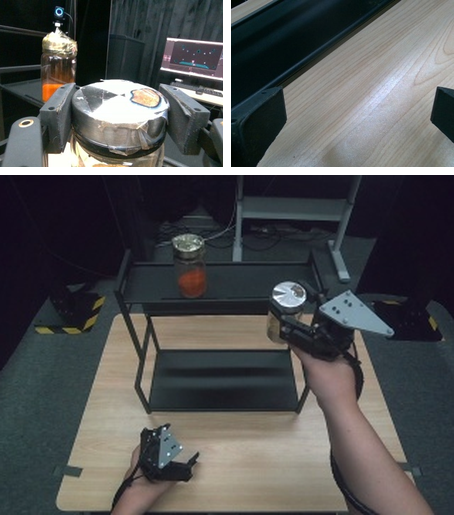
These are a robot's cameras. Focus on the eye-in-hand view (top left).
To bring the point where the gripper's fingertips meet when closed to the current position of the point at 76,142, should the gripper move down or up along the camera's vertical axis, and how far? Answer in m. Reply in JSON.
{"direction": "down", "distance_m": 0.026}

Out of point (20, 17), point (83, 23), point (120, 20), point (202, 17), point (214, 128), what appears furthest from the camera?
point (120, 20)

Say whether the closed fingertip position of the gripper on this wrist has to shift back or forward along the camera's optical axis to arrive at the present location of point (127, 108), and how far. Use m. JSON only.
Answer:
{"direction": "back", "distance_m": 0.033}

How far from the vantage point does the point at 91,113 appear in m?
0.073

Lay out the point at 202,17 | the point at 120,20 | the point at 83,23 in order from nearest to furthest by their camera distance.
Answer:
the point at 83,23 < the point at 202,17 < the point at 120,20

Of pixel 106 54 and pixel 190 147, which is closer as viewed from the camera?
pixel 190 147

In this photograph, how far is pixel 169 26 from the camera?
6.796ft

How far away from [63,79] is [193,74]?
6.103ft

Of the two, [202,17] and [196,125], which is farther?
[202,17]

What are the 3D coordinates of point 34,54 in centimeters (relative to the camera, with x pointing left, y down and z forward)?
(63.9, -24.0, 122.0)

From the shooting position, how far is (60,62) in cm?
23.9

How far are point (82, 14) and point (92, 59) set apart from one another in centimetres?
41.2

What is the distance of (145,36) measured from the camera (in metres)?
2.241

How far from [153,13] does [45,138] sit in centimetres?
240.1

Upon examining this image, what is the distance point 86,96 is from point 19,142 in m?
0.043

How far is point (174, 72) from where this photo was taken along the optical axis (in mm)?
1891

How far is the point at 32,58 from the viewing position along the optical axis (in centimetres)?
121.3

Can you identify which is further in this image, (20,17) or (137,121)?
(20,17)

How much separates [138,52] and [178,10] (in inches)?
28.89

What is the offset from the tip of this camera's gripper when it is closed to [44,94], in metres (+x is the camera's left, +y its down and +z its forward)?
(0.120, 0.014, 0.145)

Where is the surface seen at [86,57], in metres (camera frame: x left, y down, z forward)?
(0.231, -0.236, 1.360)

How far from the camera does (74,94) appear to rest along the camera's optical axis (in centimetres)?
9.3

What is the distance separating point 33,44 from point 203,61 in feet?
5.725

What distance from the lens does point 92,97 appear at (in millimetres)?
88

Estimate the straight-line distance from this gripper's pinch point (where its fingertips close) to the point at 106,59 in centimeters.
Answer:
118.0

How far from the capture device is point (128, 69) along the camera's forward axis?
1928mm

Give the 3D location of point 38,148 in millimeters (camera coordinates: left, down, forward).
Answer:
(26, 23, 52)
